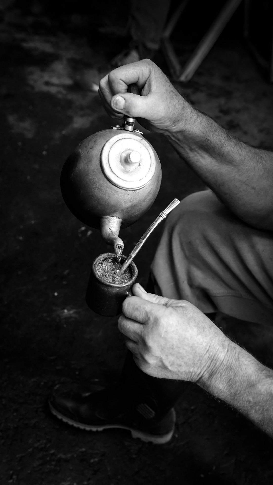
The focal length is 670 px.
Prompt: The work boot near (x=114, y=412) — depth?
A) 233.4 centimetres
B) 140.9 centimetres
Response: B)

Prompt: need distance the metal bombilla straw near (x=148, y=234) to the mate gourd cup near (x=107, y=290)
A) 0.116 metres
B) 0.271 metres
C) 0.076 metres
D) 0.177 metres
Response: A)

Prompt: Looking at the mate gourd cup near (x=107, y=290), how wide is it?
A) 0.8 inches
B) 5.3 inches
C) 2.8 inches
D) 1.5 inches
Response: C)

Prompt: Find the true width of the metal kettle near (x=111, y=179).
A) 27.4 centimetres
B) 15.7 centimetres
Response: B)

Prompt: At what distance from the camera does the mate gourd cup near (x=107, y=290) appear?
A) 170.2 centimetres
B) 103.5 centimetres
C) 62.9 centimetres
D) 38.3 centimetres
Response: B)

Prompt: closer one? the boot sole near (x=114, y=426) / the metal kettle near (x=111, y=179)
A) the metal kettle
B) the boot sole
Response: A)

